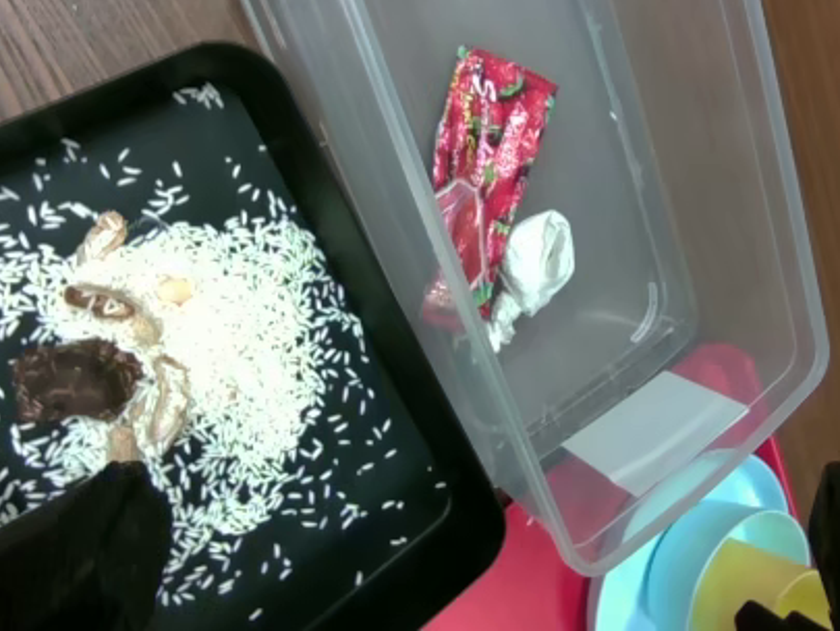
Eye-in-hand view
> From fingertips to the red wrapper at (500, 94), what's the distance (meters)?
0.272
